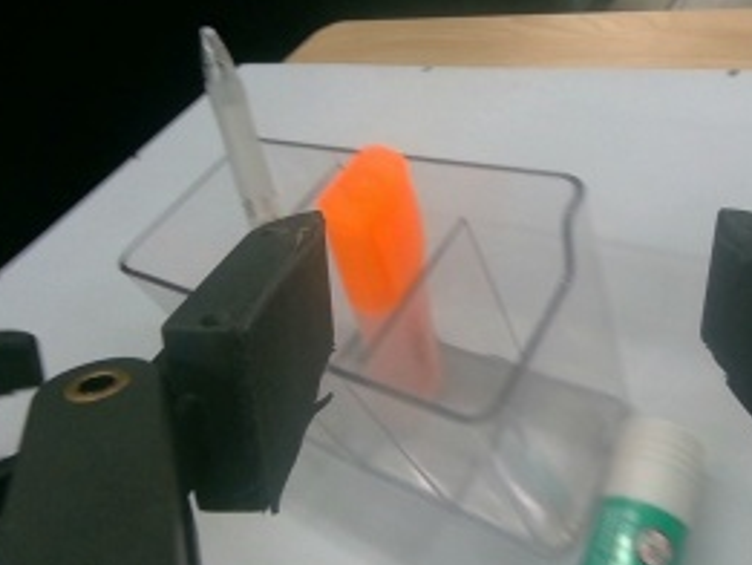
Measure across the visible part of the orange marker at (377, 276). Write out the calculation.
Actual size ~ 2.1 cm
Edge pixels: (344, 284), (423, 266)
Size in the image = sqrt((423 - 344)**2 + (284 - 266)**2) = 81 px
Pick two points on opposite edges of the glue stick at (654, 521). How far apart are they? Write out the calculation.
Actual size ~ 2.4 cm
Edge pixels: (599, 505), (688, 531)
Size in the image = sqrt((688 - 599)**2 + (531 - 505)**2) = 93 px
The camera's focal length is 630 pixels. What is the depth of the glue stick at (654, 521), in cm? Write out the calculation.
Distance = focal length * actual size / size in the image = 630 * 2.4 / 93 = 16.3 cm
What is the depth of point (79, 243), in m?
0.414
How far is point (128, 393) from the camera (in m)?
0.064
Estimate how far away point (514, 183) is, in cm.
16.0
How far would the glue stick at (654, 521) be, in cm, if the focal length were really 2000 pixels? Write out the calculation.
Distance = focal length * actual size / size in the image = 2000 * 2.4 / 93 = 51.6 cm
